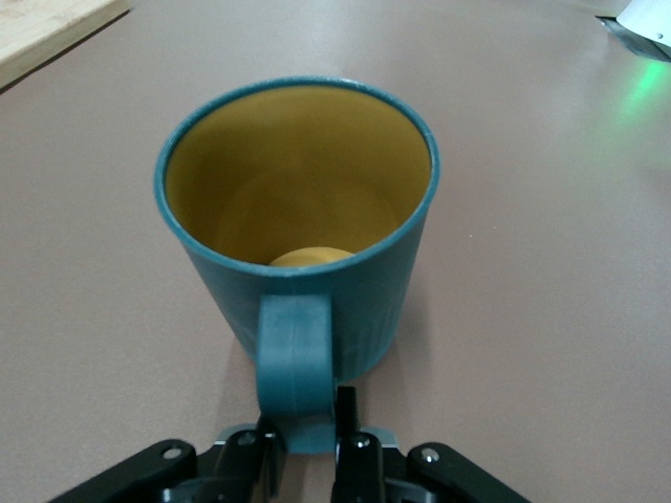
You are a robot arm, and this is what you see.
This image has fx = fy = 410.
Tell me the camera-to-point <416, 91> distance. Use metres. 0.375
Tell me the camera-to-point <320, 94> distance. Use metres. 0.132
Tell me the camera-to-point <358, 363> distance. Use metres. 0.144
